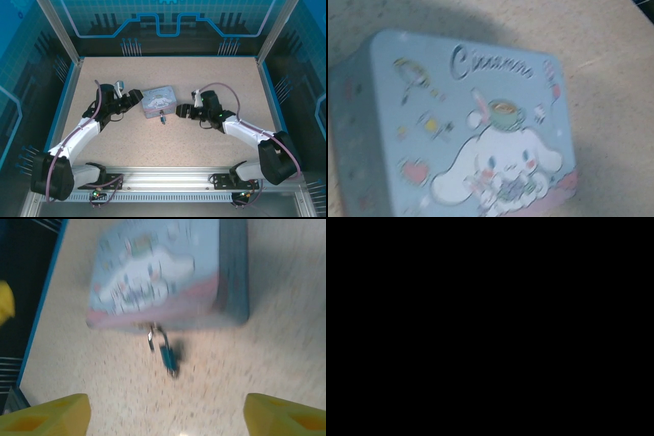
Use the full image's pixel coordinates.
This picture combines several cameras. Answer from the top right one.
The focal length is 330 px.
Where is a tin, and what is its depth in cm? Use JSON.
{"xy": [449, 134], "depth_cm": 19.7}
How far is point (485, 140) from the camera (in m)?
0.22
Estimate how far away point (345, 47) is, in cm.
23.0
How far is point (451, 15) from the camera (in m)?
0.31
